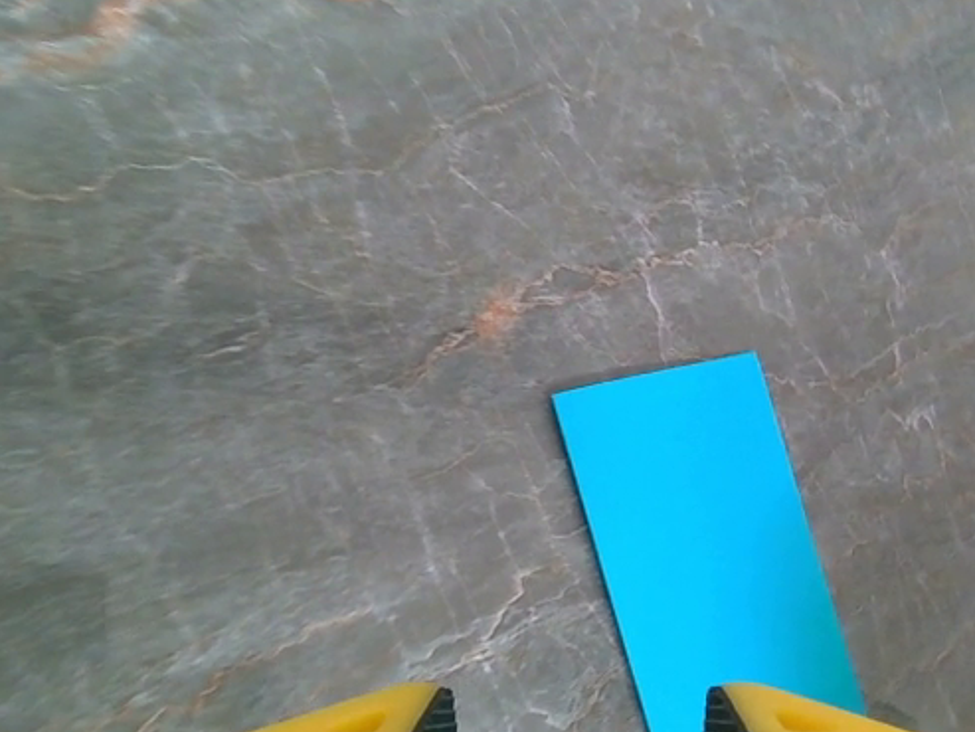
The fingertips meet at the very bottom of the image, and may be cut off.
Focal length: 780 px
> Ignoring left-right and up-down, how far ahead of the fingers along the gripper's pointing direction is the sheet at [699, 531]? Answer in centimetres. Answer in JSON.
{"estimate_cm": 13.9}
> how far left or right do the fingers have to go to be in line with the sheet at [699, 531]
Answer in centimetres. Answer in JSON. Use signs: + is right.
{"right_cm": 3.7}
